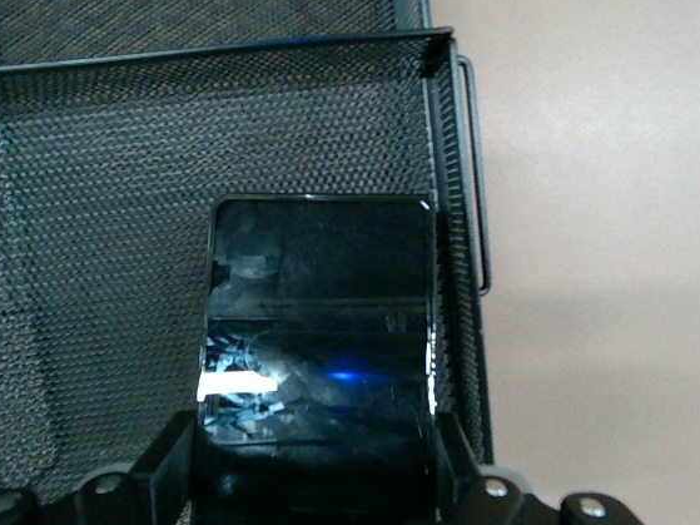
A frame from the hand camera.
Input: What's the distance to the spot at pixel 501,153 from the camera position, in cm? Format: JSON
Output: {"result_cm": 31.1}
Input: Compute the depth of the spot at pixel 443,280 in camera coordinates. Report lengths in cm. Format: JSON
Output: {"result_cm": 18.5}
Input: Depth of the spot at pixel 646,417 from the viewer, in cm? Format: JSON
Output: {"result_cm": 33.1}
